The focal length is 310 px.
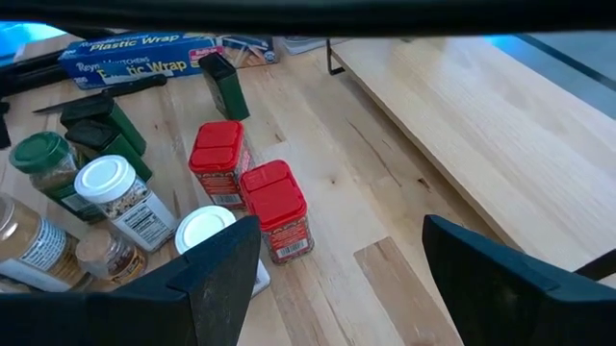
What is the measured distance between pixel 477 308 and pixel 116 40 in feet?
2.014

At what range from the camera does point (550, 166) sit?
30.6cm

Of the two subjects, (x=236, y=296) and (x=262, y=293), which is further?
(x=262, y=293)

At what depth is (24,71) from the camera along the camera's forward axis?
1.831ft

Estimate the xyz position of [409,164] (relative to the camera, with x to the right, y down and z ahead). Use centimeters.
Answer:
(11.5, -1.3, 37.6)

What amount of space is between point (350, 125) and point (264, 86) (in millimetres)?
162

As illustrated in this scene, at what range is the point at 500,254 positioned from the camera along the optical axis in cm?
7.4

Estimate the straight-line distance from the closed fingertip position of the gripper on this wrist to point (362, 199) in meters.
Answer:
0.247

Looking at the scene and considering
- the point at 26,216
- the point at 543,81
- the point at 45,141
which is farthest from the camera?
the point at 543,81

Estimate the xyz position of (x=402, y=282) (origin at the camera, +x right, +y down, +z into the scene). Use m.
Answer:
(0.083, 0.100, 0.292)

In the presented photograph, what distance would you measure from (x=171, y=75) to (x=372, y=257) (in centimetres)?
44.5

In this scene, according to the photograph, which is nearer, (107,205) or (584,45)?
(107,205)

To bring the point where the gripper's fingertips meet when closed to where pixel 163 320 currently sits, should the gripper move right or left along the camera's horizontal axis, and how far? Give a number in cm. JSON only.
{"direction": "left", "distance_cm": 3.5}

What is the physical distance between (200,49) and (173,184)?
9.43 inches

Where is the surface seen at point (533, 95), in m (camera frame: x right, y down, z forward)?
(0.263, -0.096, 0.371)

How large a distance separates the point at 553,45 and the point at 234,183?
2.285 m

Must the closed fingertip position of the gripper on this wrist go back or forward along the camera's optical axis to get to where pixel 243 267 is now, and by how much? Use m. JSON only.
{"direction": "back", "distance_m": 0.022}

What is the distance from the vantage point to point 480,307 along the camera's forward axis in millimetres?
75

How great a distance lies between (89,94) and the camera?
519 mm

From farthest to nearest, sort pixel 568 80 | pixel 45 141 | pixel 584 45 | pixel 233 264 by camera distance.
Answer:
1. pixel 584 45
2. pixel 568 80
3. pixel 45 141
4. pixel 233 264

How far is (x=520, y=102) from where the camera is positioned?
0.365 m

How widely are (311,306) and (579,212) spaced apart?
0.830 feet

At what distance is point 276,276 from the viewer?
0.305 m

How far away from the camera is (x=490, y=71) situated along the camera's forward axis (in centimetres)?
40.4

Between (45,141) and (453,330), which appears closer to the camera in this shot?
(453,330)

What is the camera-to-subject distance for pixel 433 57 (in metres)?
0.430

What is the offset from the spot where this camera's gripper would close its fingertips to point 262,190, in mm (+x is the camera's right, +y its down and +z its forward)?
(-55, -5, 161)
